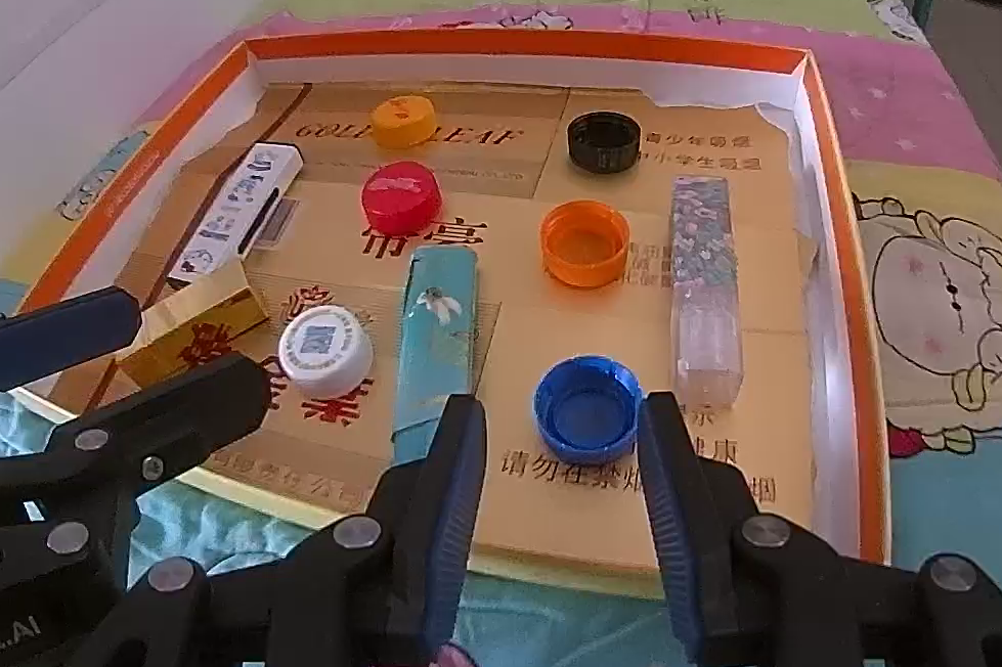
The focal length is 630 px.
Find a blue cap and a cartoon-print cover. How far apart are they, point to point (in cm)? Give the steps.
Blue cap: pixel (585, 407), depth ≈ 17.8 cm
Cartoon-print cover: pixel (963, 312), depth ≈ 19.8 cm
Difference in the image plane ≈ 14.3 cm
Depth difference = 19.8 − 17.8 = 2.0 cm
Distance = √(difference in the image plane² + depth difference²) = √(14.3² + 2.0²) = 14.4 cm
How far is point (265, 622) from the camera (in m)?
0.063
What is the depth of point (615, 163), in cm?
24.9
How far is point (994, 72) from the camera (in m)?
1.303
